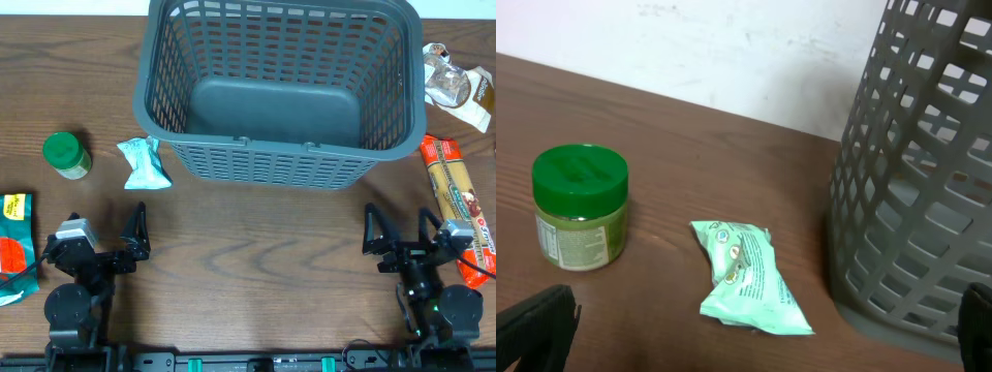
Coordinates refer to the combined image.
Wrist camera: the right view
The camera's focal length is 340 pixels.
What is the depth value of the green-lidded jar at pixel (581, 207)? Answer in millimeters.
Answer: Approx. 227 millimeters
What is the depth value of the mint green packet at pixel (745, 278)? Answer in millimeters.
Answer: Approx. 246 millimeters
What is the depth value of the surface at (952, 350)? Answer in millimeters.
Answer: Approx. 83 millimeters
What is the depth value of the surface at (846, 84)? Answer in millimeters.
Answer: Approx. 572 millimeters
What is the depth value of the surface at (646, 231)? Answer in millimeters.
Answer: Approx. 322 millimeters
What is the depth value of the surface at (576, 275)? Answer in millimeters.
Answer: Approx. 263 millimeters
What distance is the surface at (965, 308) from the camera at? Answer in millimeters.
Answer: Approx. 76 millimeters
